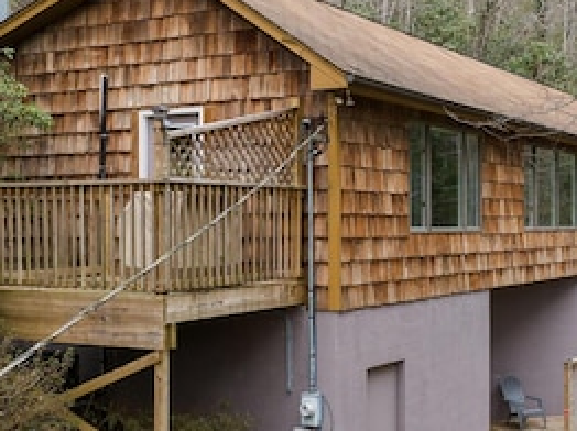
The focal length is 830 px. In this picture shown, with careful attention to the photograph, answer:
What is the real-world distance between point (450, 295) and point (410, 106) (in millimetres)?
2263

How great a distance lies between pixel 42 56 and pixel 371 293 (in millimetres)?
4691

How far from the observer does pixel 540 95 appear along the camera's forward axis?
508 inches

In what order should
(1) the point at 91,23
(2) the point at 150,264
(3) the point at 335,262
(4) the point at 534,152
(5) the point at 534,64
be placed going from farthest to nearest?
(5) the point at 534,64 → (4) the point at 534,152 → (1) the point at 91,23 → (3) the point at 335,262 → (2) the point at 150,264

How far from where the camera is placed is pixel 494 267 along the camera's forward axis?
1016 centimetres

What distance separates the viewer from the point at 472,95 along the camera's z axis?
32.0 feet

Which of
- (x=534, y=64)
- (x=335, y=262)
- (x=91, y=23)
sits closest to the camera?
(x=335, y=262)

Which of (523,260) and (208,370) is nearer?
(208,370)

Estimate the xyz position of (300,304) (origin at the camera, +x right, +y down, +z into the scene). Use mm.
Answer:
(128, 819, 7660)

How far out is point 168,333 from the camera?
6.30 m

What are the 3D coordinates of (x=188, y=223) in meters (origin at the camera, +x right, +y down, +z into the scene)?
(-0.74, 0.06, 6.49)

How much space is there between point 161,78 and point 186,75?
323mm

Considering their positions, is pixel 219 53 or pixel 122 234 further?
pixel 219 53

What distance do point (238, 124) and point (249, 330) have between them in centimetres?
197

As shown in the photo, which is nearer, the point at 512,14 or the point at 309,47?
the point at 309,47

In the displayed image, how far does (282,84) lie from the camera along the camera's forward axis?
7.97m

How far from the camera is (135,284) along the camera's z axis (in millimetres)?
6404

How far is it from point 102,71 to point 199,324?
298 centimetres

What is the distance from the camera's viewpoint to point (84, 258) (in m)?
6.84

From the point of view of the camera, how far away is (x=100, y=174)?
9.30 meters

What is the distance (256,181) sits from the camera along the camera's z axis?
25.3 feet

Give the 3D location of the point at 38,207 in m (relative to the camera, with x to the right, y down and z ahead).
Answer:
(-1.97, -0.06, 7.06)

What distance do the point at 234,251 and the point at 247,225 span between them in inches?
12.1
